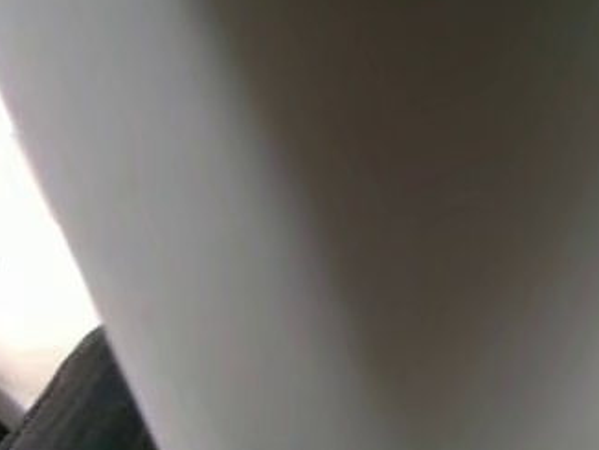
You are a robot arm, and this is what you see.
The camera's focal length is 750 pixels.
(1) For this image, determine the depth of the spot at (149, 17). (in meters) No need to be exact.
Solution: 0.04 metres
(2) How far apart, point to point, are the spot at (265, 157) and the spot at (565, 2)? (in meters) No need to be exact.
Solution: 0.02 metres
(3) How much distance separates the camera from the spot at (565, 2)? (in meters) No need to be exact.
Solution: 0.04 metres
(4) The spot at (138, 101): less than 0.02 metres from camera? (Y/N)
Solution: N
